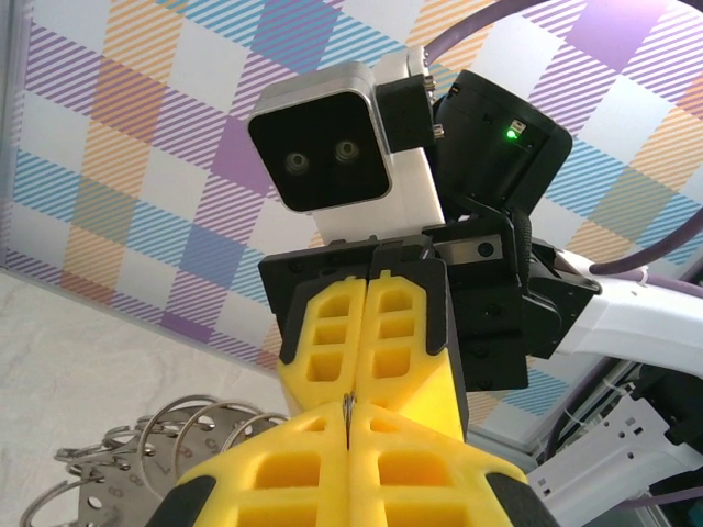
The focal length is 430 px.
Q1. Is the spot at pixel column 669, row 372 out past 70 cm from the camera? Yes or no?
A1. no

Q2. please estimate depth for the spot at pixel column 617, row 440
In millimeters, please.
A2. Close to 399 mm.

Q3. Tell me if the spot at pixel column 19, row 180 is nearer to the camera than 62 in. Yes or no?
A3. yes

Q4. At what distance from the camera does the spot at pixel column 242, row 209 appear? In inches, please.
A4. 25.5 in or so.

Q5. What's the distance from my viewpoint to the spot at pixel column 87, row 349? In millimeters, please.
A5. It's about 584 mm away.

